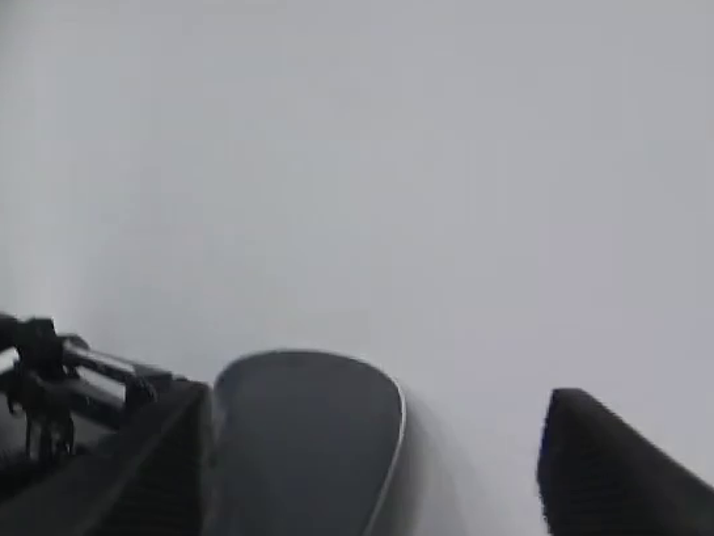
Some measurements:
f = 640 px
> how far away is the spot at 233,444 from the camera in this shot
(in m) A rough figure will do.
1.17 meters
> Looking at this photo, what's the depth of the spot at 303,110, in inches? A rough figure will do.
49 inches
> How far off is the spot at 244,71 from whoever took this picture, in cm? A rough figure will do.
138 centimeters
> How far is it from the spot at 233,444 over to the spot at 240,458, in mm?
33 millimeters
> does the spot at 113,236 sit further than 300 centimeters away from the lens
No
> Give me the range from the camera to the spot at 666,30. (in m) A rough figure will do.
0.77 meters
